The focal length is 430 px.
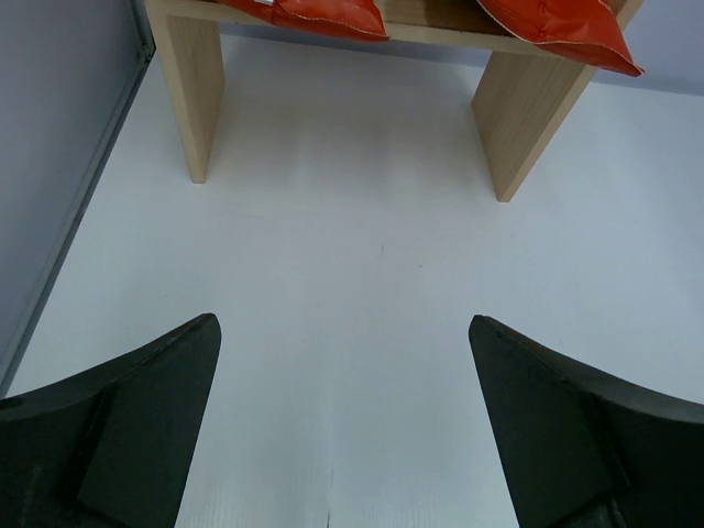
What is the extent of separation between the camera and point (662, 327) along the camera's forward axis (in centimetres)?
48.8

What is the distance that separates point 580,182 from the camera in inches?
23.46

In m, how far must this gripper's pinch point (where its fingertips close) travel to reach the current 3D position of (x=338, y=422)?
0.27

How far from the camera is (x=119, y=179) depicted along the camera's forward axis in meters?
0.50

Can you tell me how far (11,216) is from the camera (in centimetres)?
40.9

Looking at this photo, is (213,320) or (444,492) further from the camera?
(444,492)

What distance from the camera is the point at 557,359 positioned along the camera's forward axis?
10.2cm

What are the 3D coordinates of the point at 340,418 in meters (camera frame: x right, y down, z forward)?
(-0.012, 0.138, 0.391)

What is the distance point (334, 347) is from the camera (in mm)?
427

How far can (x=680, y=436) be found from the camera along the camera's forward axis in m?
0.06

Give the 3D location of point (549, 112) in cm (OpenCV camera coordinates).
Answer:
(20.7, -16.4, 45.0)

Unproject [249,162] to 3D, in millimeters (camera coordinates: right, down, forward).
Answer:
(-131, -133, 538)

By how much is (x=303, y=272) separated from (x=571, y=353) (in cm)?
30.1

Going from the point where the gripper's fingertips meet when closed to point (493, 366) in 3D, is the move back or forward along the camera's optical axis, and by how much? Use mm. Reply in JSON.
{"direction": "back", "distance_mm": 21}

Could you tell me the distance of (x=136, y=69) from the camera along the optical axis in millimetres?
621

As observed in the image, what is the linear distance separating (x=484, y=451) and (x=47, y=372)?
15.77 inches

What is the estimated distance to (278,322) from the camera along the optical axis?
43.2 cm

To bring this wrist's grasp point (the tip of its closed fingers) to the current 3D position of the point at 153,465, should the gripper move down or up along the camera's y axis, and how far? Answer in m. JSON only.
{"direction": "down", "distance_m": 0.026}

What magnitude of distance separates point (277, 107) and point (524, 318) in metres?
0.42

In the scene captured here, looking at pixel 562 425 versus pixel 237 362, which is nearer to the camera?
pixel 562 425

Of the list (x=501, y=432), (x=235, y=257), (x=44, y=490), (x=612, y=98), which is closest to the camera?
(x=44, y=490)

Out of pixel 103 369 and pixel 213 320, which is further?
pixel 213 320

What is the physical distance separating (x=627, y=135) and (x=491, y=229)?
0.33 metres

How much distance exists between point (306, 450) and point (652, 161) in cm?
64.8

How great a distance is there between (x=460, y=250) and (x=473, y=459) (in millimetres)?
230

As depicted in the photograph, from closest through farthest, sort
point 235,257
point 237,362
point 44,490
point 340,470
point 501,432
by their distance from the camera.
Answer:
point 44,490
point 501,432
point 340,470
point 237,362
point 235,257

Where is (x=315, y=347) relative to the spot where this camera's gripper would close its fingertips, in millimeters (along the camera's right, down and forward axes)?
(-36, 59, 275)
